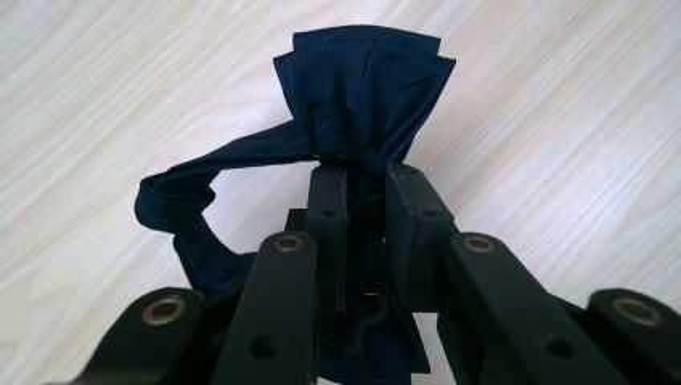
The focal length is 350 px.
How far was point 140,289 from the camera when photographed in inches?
6.97

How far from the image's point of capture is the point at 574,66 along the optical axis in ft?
0.568

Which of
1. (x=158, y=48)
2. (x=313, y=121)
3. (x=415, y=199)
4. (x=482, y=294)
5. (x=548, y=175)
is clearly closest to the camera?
(x=482, y=294)

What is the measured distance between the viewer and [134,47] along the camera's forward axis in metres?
0.201

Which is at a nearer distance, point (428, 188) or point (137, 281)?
point (428, 188)

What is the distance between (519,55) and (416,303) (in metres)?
0.152

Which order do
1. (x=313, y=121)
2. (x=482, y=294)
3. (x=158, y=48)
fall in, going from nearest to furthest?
(x=482, y=294) → (x=313, y=121) → (x=158, y=48)

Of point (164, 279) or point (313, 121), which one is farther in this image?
point (164, 279)

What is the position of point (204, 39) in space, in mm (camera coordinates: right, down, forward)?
(-77, -87, 197)

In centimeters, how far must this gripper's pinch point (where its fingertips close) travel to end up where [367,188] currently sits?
0.9

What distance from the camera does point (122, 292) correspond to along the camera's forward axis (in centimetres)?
17.7

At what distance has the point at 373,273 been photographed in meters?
0.111

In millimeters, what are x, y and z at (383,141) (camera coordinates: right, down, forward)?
(15, -18, 124)

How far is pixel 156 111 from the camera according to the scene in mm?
192

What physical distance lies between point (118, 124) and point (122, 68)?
0.034m

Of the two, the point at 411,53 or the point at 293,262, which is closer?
the point at 293,262

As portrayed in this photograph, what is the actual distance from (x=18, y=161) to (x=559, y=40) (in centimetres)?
30.1

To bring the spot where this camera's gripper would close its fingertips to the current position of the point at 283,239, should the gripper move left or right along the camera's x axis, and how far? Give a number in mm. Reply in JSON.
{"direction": "left", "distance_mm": 18}

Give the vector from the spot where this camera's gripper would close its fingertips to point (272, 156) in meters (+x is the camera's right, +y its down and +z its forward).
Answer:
(-0.026, -0.007, 0.002)

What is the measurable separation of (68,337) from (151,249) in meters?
0.061

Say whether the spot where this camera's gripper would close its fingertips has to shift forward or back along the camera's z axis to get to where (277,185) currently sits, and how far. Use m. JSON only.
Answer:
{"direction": "forward", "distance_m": 0.071}

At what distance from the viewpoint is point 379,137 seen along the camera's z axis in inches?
4.92

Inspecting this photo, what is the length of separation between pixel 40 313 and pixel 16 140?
99 mm

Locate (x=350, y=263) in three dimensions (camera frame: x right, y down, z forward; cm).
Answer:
(0.3, 2.2, 10.9)

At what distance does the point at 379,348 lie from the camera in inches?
4.30

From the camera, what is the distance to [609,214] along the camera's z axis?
0.526 ft

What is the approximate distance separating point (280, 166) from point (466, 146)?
9.4cm
